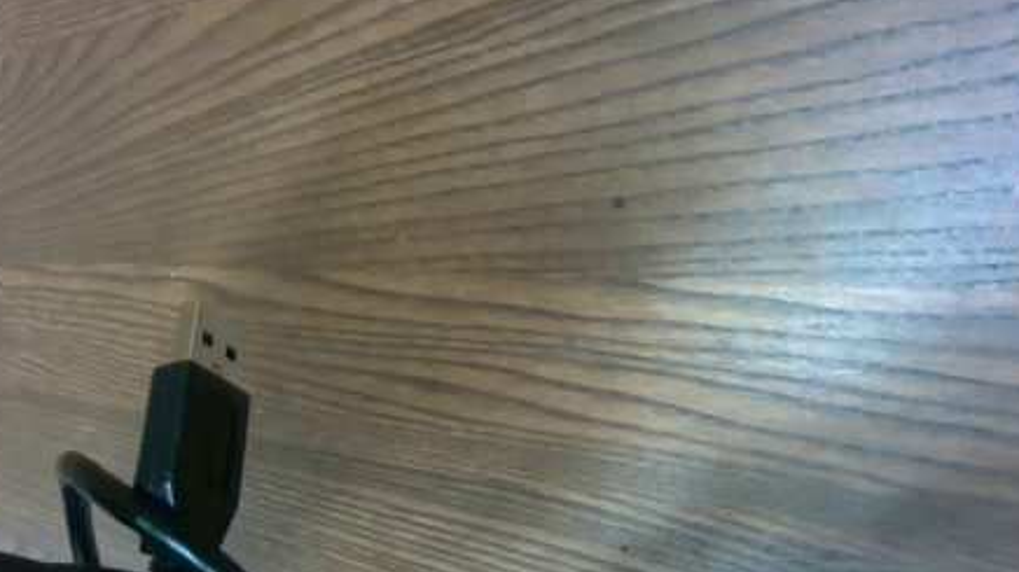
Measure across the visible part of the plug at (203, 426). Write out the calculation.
True size ≈ 1.6 cm
Edges: (145, 416), (244, 433)
Size in pixels = √((244 - 145)² + (433 - 416)²) = 100 px
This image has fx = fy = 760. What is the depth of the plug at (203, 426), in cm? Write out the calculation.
Distance from the camera = focal length · true size / size in pixels = 760 · 1.6 / 100 = 12.2 cm
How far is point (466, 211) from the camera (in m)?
0.267
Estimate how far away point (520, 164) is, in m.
0.255
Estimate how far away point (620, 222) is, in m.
0.236
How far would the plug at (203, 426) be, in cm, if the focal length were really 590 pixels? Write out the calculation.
Distance from the camera = focal length · true size / size in pixels = 590 · 1.6 / 100 = 9.4 cm
